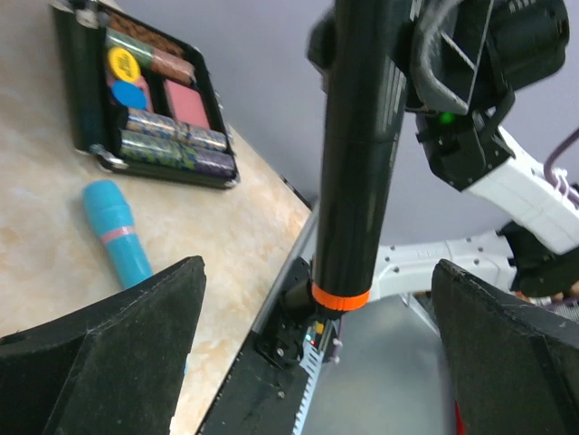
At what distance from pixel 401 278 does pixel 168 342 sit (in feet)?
1.383

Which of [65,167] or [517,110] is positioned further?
[517,110]

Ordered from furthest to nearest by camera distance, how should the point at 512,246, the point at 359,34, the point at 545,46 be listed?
1. the point at 512,246
2. the point at 545,46
3. the point at 359,34

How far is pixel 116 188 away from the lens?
463mm

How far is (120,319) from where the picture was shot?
3.52 inches

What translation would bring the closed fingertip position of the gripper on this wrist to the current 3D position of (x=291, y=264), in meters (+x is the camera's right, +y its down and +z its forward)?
(-0.005, 0.060, 0.522)

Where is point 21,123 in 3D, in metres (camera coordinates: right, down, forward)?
(-0.309, -0.108, 0.468)

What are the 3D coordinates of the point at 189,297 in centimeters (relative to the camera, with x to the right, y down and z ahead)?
(-3.3, 2.7, 13.4)

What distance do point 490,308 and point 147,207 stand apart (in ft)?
1.627

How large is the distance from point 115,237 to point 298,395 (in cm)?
31.5

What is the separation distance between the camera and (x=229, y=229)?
611 mm

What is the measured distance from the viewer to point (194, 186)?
605 millimetres

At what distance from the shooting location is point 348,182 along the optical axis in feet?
0.575

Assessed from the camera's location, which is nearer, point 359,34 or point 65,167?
point 359,34

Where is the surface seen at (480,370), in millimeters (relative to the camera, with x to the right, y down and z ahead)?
(51, 40, 100)

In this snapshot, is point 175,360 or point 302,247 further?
point 302,247

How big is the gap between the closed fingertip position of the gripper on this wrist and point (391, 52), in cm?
8.9

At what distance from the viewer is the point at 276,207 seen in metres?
0.722

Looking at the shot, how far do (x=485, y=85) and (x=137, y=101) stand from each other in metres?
0.469

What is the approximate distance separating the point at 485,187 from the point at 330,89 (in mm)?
262

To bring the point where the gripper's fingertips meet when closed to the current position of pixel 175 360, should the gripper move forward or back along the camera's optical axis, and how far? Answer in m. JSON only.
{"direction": "back", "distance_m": 0.027}

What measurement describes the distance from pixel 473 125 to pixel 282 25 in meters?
0.484

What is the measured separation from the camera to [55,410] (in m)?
0.068

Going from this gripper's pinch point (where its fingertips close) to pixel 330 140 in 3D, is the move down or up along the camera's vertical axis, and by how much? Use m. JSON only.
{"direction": "up", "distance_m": 0.054}

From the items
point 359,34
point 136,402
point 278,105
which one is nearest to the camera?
point 136,402

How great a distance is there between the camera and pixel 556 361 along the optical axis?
68mm

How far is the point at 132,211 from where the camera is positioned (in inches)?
20.12
